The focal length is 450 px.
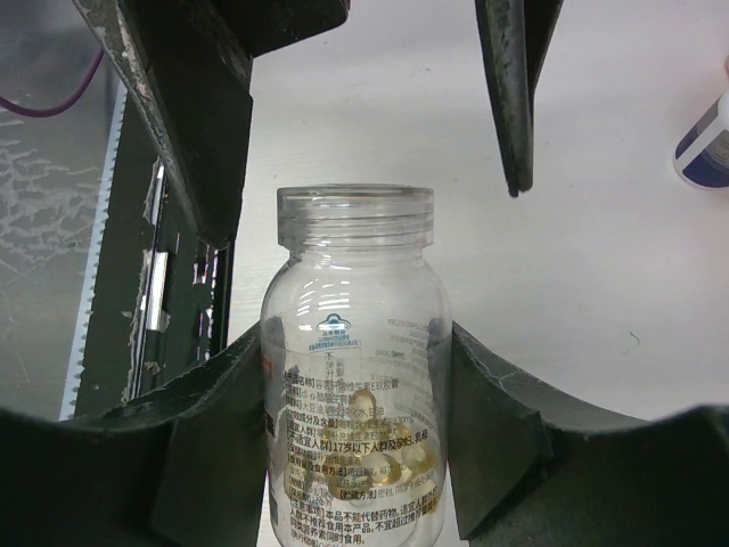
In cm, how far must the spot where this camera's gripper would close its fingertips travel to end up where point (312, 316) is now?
5.0

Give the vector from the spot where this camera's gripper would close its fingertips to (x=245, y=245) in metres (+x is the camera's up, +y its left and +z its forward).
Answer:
(0.042, 0.100, 0.233)

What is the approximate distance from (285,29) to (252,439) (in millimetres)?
128

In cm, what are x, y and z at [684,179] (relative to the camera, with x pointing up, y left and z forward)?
(7.3, -24.4, 33.5)

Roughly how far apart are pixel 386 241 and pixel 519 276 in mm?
262

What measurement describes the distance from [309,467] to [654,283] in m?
0.31

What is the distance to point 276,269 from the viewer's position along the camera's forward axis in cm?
37.0

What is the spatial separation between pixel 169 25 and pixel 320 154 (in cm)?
28.6

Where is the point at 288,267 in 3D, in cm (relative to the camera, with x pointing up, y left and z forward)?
(0.2, 1.9, 11.1)

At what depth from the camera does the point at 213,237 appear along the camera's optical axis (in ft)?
0.39

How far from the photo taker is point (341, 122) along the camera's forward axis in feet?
1.32

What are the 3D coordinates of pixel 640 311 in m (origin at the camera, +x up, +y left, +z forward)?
(-0.026, -0.197, 0.314)

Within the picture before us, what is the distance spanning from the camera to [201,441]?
2.84 inches

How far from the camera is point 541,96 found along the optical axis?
0.38 metres

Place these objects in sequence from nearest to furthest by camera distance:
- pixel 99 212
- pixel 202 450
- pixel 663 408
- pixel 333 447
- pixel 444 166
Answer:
pixel 202 450, pixel 333 447, pixel 663 408, pixel 444 166, pixel 99 212

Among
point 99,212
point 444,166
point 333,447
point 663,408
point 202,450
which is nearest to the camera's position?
point 202,450

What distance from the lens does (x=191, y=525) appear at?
0.07m

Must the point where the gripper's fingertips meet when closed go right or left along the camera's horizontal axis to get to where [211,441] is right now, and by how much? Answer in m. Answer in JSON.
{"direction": "left", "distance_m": 0.025}

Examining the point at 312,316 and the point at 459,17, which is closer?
the point at 312,316

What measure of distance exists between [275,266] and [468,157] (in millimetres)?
185

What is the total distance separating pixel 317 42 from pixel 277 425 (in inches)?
16.65

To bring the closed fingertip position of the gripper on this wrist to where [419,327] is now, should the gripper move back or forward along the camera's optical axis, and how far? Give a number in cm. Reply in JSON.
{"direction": "back", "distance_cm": 4.7}

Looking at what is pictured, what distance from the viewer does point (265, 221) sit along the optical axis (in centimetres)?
38.5

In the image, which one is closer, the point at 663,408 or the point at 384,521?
the point at 384,521

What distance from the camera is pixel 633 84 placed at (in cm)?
36.6

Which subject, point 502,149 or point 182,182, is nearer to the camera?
point 502,149

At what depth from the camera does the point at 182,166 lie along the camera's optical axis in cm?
11.3
